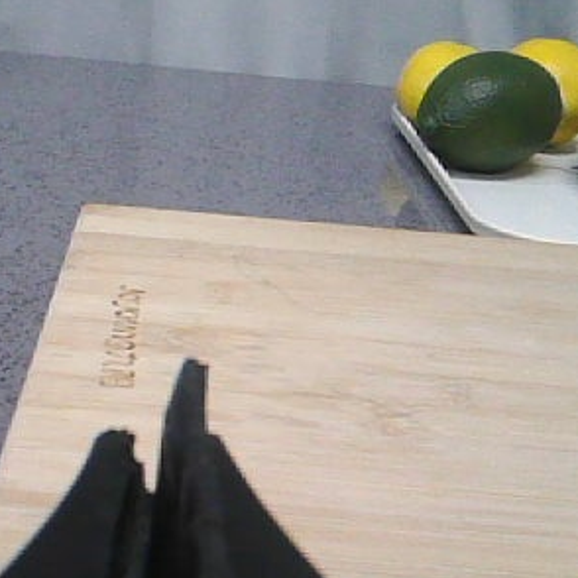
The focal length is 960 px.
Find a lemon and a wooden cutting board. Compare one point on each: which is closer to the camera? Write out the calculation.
Lemon: pixel (431, 52), depth ≈ 61.5 cm
Wooden cutting board: pixel (527, 445), depth ≈ 26.5 cm
Comparison: 26.5 < 61.5
Answer: wooden cutting board
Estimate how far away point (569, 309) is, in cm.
35.1
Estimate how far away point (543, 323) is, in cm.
33.8
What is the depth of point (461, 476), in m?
0.249
